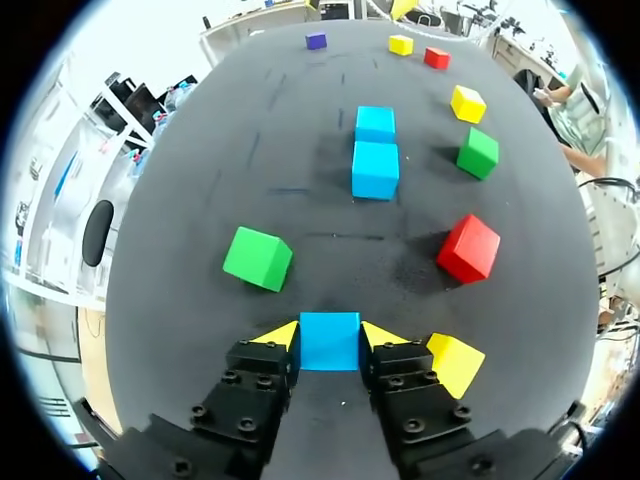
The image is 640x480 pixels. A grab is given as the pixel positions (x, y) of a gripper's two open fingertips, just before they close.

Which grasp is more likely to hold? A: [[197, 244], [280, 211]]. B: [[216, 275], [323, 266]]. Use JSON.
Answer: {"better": "B", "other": "slips"}

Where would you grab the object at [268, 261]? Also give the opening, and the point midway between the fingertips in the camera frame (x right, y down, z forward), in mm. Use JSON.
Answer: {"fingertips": [[244, 301], [285, 224]], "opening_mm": 61, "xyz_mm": [-45, 13, 139]}

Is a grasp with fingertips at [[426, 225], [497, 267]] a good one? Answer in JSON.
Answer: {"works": true}

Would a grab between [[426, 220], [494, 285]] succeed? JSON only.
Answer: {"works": true}

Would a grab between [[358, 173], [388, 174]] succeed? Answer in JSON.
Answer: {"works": false, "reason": "too_narrow"}

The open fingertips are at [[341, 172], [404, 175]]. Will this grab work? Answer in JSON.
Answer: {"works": true}

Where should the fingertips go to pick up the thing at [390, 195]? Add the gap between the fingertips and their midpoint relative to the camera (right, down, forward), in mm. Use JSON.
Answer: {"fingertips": [[338, 175], [407, 180]], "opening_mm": 52, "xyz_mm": [33, -50, 150]}

